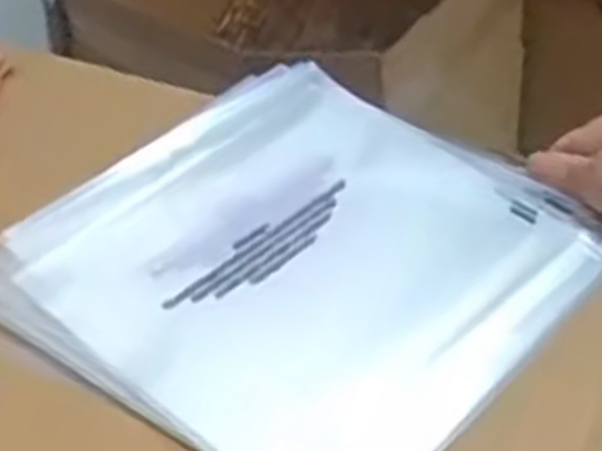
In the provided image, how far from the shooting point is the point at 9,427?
48.2 cm

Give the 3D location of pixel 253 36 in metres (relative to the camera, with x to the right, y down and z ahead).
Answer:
(-0.068, -0.276, 1.651)

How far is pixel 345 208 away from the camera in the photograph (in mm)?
555

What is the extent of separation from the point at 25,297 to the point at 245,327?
107 millimetres

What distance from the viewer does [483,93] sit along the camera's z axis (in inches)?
58.44

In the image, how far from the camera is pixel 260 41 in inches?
65.16

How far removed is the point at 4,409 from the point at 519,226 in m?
0.253

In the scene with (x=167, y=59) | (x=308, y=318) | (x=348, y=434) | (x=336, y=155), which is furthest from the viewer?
(x=167, y=59)

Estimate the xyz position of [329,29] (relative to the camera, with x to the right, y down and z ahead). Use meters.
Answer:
(0.044, -0.288, 1.648)

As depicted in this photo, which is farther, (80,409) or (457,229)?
(457,229)

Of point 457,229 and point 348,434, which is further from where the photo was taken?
point 457,229

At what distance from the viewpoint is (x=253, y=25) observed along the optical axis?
1646 mm

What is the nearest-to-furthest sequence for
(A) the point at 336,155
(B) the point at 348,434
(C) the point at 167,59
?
(B) the point at 348,434 → (A) the point at 336,155 → (C) the point at 167,59

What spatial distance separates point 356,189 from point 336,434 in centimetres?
15.0

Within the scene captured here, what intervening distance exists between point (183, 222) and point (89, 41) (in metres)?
0.791

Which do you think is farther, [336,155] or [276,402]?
[336,155]

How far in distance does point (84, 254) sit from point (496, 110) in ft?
3.447

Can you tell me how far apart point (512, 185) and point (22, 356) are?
250mm

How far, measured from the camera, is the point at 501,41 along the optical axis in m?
1.442

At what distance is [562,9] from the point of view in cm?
152.3

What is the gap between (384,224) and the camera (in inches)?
21.52

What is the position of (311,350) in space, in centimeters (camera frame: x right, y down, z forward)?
(0.5, 5.7, 49.6)

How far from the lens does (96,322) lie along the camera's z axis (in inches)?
19.99
